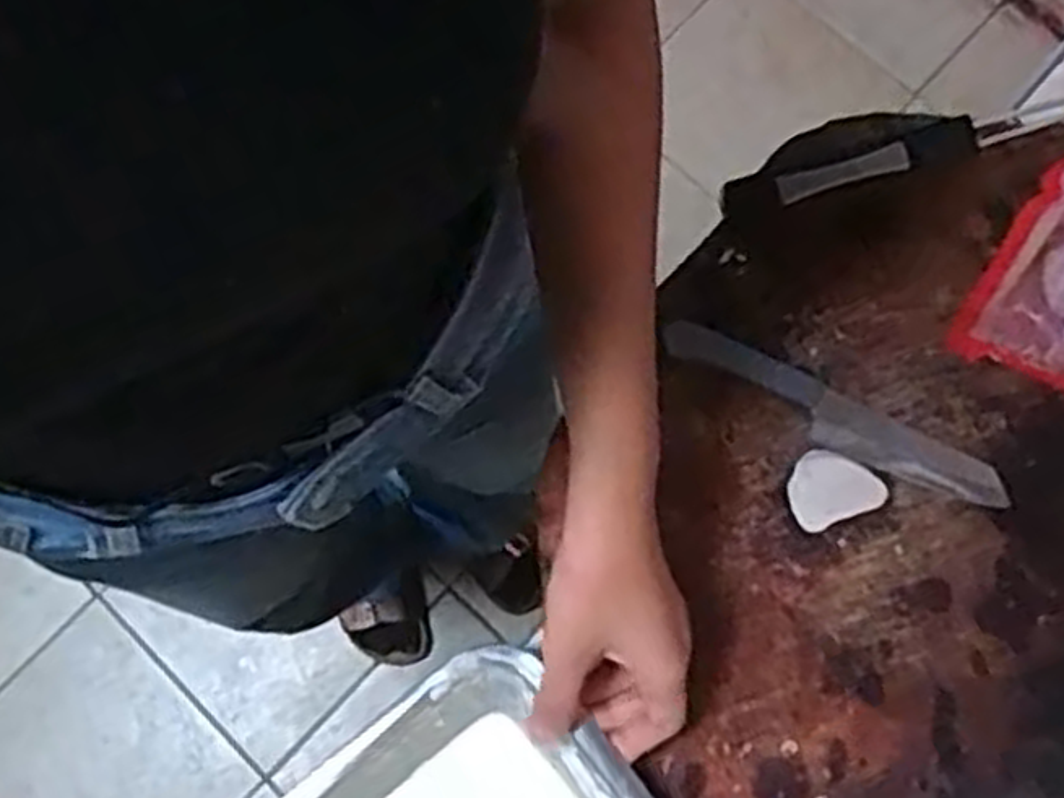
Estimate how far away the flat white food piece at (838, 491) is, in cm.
54.0
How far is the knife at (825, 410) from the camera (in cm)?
55.4
